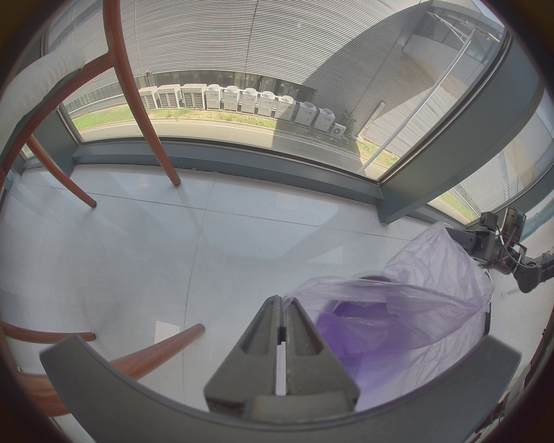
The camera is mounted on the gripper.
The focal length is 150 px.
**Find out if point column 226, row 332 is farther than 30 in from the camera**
No

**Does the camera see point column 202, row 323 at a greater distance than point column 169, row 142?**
No

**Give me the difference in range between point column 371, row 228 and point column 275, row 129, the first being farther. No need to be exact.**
Roughly 4 in farther from the camera.

